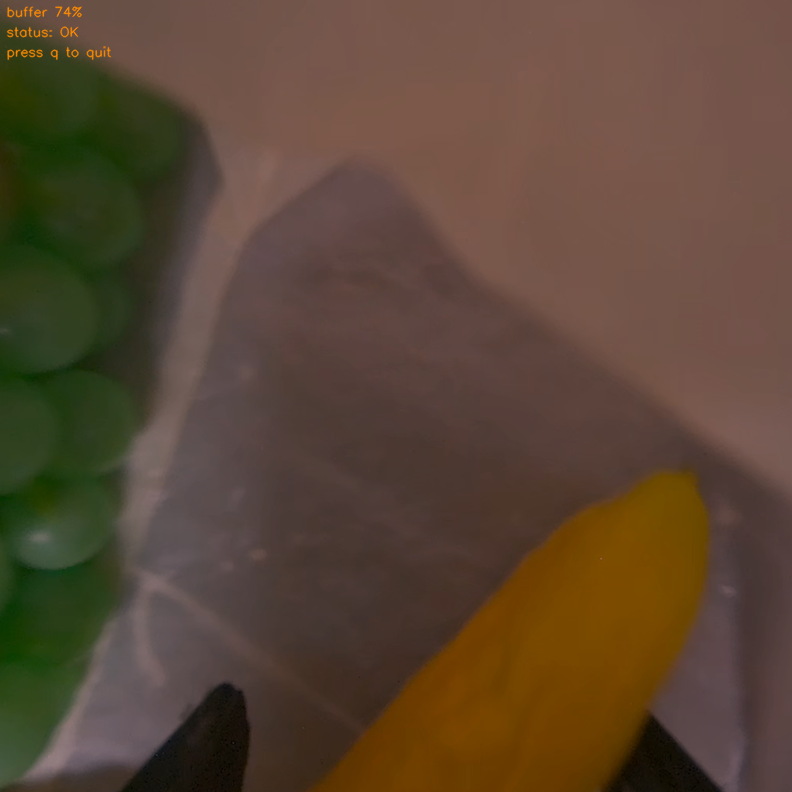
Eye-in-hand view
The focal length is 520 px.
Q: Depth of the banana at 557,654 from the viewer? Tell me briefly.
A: Somewhere near 7.5 cm.
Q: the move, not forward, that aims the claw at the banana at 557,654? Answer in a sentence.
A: Translate 2.0 cm right and 2.4 cm up.
